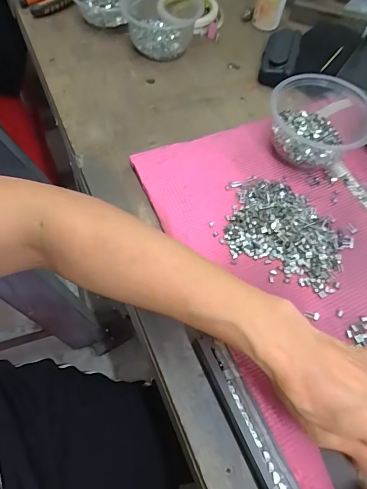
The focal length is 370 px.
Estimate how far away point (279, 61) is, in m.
0.507
